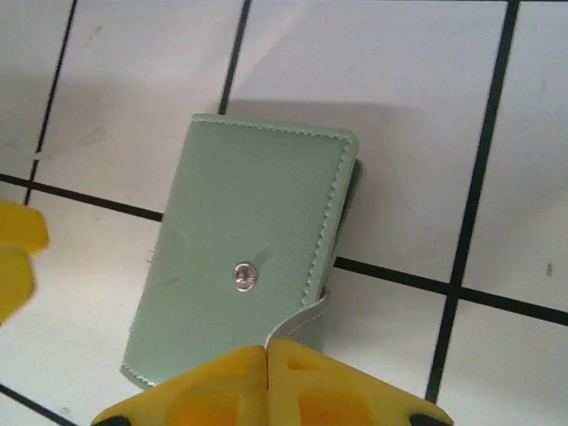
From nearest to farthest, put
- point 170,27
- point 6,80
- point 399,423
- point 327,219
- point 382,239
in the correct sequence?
point 399,423 → point 327,219 → point 382,239 → point 170,27 → point 6,80

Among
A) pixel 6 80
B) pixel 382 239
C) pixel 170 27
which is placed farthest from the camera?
pixel 6 80

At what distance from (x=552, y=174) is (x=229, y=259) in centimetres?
10.5

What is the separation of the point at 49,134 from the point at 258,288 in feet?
0.479

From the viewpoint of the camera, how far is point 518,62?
14.9 centimetres

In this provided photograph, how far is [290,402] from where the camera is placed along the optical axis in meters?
0.068

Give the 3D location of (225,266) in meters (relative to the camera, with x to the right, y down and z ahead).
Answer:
(-0.019, 0.018, 0.150)

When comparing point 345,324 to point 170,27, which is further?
point 170,27

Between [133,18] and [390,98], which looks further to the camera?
[133,18]

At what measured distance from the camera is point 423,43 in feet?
0.525

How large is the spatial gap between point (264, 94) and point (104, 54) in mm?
89

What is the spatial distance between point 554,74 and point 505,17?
0.025 meters

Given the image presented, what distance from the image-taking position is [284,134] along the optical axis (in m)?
0.149

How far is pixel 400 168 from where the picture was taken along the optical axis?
0.521 feet

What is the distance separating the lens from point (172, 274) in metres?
0.160

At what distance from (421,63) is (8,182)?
0.672 feet

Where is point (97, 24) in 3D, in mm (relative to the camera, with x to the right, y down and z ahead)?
(-91, -93, 213)

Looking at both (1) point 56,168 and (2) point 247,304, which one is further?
(1) point 56,168

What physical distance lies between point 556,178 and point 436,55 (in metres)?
0.056

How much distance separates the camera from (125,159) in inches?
7.86

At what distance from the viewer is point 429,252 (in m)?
0.153

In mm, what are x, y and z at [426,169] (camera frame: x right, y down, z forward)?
(48, -15, 156)

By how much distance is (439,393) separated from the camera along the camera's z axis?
14.8 centimetres
